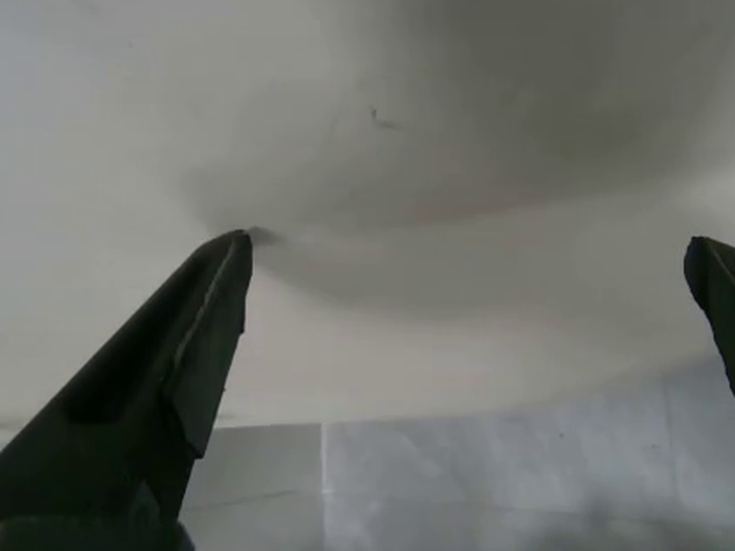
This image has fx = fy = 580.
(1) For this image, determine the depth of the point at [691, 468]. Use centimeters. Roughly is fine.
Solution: Approx. 61 centimeters
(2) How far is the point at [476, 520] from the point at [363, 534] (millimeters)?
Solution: Approx. 216 millimeters
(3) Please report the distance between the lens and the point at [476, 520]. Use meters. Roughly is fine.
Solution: Approx. 0.78 meters
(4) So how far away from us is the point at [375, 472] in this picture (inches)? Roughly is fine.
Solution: Approx. 36 inches
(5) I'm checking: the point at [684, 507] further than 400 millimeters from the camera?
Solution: Yep
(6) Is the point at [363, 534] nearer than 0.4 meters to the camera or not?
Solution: Nope
